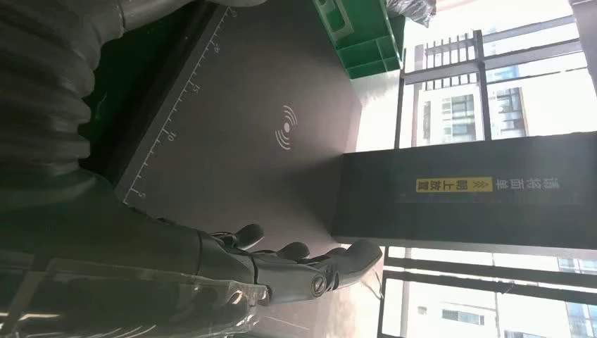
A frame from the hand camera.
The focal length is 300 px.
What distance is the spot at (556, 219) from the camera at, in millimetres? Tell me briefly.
The spot at (556, 219) lies at roughly 327 millimetres from the camera.
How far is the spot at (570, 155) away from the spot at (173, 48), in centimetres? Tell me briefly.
The Euclidean distance from the spot at (570, 155) to the spot at (173, 48) measures 43.7 centimetres.
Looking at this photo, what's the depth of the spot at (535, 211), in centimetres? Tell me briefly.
The spot at (535, 211) has a depth from the camera of 33.9 centimetres.
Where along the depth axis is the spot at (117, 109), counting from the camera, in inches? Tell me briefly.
The camera sees the spot at (117, 109) at a depth of 8.2 inches.
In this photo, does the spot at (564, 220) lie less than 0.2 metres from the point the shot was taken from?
Nope.
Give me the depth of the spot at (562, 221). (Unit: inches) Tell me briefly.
The spot at (562, 221) has a depth from the camera of 12.7 inches.
